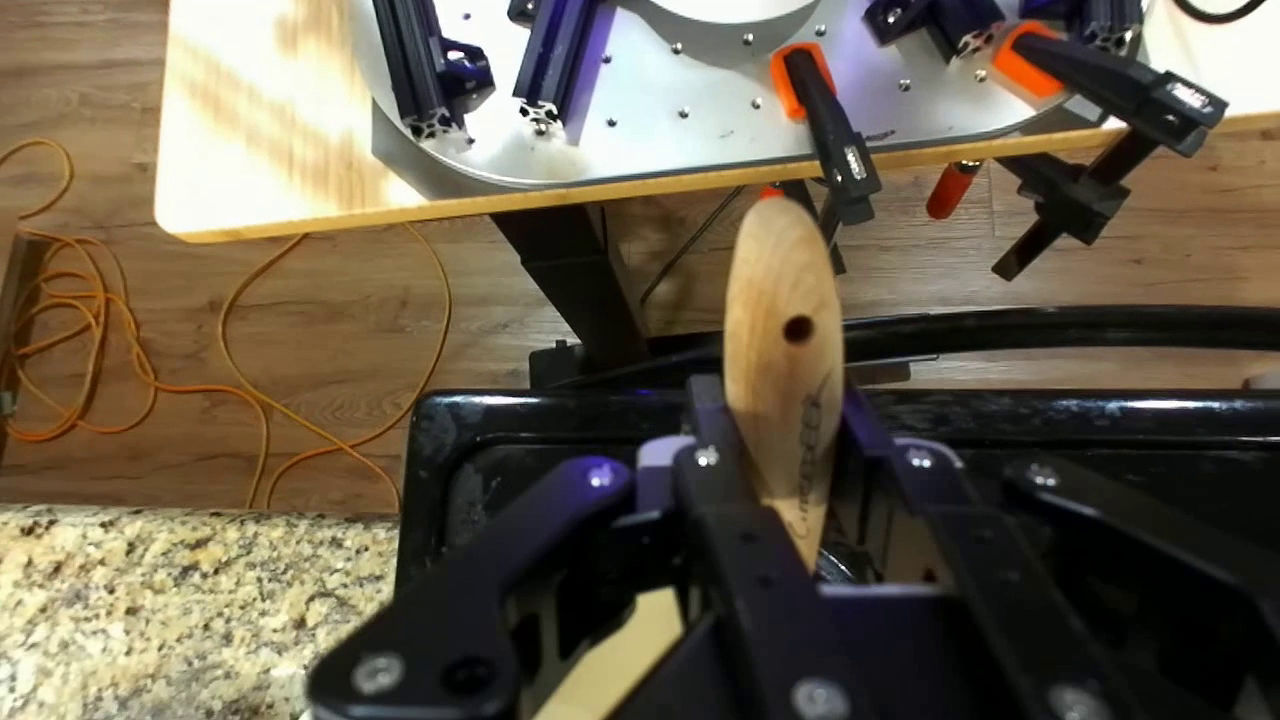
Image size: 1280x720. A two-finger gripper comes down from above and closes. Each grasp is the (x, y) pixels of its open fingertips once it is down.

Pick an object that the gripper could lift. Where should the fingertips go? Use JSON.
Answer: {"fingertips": [[788, 142], [856, 123]]}

